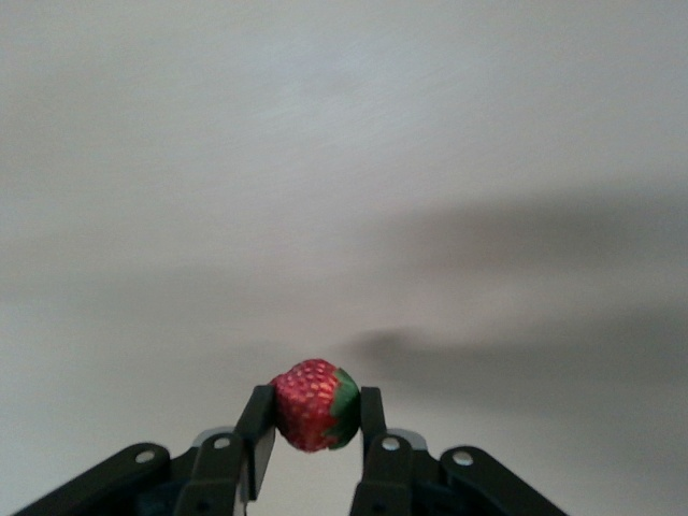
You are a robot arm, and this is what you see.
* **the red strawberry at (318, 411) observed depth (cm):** 14
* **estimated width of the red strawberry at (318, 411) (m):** 0.03
